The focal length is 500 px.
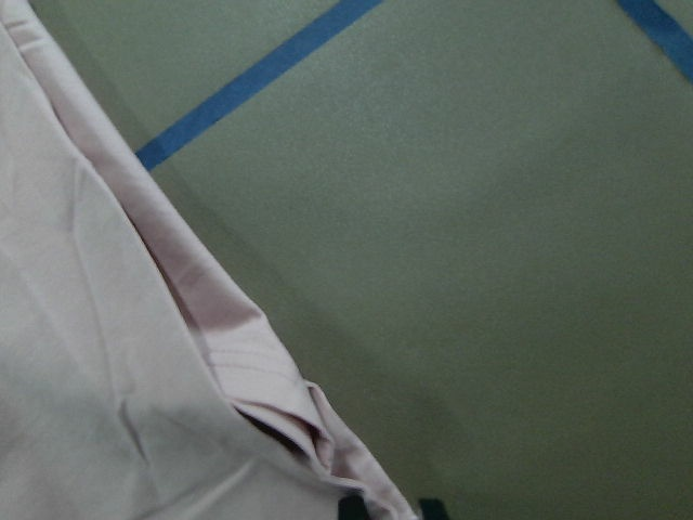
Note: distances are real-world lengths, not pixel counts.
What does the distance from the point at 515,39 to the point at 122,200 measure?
15.0cm

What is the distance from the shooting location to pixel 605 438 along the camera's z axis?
0.151 m

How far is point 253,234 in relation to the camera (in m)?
0.178

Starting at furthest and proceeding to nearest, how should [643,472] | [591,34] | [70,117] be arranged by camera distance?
1. [70,117]
2. [591,34]
3. [643,472]

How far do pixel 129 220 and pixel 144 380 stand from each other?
56mm

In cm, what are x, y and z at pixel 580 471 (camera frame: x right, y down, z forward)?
(7.0, 6.4, 15.1)

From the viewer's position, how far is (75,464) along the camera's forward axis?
17.4cm

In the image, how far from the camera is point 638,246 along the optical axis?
0.516ft

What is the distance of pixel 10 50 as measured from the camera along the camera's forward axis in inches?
7.90

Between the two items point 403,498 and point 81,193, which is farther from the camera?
point 81,193

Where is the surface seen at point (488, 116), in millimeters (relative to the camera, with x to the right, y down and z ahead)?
(48, -48, 171)

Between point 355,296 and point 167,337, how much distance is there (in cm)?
6.5

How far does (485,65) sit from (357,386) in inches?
4.64

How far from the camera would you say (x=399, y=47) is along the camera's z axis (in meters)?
0.180

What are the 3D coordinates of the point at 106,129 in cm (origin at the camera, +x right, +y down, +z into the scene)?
(-9.0, -4.8, 18.7)

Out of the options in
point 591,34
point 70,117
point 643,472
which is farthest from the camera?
point 70,117

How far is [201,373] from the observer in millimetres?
164

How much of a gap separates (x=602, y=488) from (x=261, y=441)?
4.11 inches

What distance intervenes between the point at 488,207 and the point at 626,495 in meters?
0.096

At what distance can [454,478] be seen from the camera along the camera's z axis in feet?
0.512

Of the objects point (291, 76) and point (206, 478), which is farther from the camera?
point (291, 76)

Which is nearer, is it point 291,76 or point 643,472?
point 643,472

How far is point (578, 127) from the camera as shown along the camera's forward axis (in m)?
0.165
